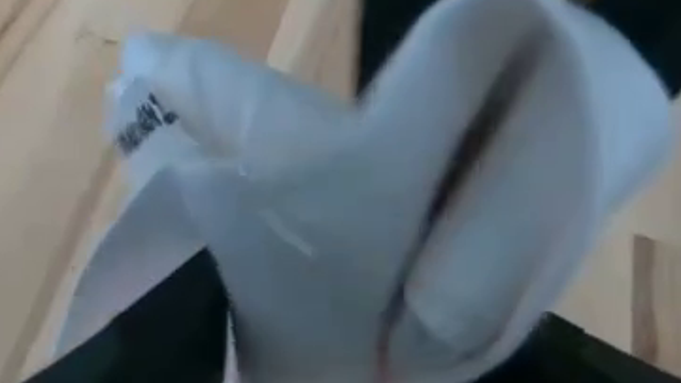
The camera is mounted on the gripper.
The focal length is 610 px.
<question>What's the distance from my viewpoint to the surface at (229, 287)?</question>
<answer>84 mm</answer>
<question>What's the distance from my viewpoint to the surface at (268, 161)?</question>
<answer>74 mm</answer>
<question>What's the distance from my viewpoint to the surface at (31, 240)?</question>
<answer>225 mm</answer>
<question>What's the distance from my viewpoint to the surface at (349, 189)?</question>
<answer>69 mm</answer>
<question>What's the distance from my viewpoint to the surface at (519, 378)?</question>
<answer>77 mm</answer>
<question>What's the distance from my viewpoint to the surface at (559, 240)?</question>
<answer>63 mm</answer>
